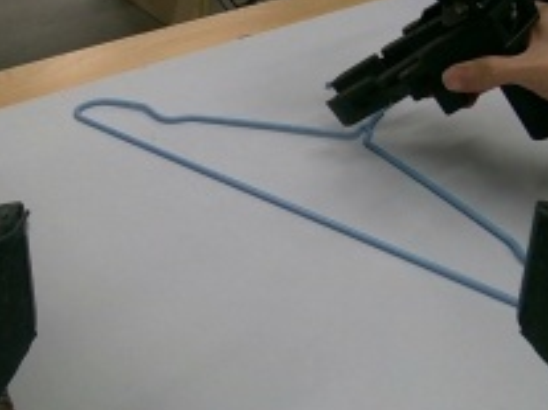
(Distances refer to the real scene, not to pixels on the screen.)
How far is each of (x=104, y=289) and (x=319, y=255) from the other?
125mm

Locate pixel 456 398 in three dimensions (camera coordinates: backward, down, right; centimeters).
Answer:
(-28.4, 9.2, 8.6)

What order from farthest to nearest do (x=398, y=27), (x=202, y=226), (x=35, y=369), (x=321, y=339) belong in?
(x=398, y=27), (x=202, y=226), (x=321, y=339), (x=35, y=369)

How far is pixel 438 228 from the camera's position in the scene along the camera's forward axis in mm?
375

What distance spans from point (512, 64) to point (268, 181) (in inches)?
6.52

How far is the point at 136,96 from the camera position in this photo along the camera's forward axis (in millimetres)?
456

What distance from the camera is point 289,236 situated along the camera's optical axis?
1.161ft

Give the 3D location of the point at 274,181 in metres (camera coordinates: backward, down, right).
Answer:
(-0.394, -0.016, -0.001)

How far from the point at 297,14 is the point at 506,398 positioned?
1.575 ft

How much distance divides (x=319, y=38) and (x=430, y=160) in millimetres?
203

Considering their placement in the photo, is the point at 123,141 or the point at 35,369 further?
the point at 123,141

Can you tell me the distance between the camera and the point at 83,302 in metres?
0.298

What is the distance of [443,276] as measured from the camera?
34.5 cm

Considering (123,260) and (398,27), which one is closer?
(123,260)

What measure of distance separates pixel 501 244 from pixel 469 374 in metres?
0.105

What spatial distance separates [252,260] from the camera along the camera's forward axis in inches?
13.20

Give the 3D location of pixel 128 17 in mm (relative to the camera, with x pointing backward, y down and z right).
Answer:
(-1886, -633, -492)

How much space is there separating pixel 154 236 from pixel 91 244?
0.123ft

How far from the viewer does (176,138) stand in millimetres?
418

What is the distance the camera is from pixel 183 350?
11.21 inches

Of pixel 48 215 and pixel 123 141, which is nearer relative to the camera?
pixel 48 215

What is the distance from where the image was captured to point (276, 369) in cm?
28.3

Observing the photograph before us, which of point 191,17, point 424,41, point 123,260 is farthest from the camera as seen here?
point 191,17
